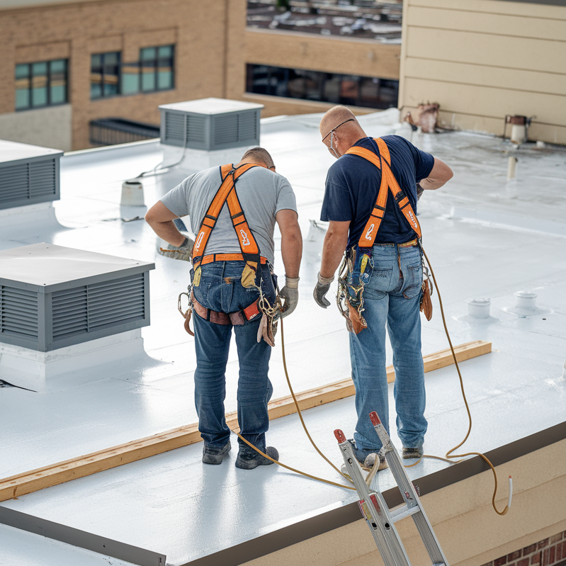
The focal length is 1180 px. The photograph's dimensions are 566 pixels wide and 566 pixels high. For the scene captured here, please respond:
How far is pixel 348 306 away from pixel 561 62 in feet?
44.9

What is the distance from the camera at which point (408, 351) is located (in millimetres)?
7359

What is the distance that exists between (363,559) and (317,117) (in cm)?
1530

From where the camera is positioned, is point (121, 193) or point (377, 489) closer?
point (377, 489)

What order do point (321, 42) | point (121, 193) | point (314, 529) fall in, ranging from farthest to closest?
1. point (321, 42)
2. point (121, 193)
3. point (314, 529)

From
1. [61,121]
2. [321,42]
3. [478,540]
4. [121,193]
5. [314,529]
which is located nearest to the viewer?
[314,529]

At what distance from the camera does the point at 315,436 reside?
801 centimetres

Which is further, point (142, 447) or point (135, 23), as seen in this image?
point (135, 23)

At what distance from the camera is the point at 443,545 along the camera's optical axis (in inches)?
304

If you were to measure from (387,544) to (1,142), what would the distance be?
10265mm

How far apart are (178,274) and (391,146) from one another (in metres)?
5.39

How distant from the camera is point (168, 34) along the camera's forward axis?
46.5m

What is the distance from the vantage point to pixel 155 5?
150 feet

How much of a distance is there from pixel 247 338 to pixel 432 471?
1.46 metres

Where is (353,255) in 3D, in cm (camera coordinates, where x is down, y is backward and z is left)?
(-17, -711, -43)

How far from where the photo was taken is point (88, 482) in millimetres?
7187

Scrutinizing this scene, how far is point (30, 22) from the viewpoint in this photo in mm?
40967

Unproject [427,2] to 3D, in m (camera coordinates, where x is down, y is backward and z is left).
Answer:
(-4.92, -20.76, -2.53)

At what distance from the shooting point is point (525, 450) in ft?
26.3

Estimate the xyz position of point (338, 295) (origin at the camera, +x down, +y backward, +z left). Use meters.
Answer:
(0.08, -7.22, -0.34)

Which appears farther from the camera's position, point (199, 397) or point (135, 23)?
point (135, 23)

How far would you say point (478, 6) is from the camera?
2019 cm

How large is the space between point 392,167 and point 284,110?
50912 millimetres
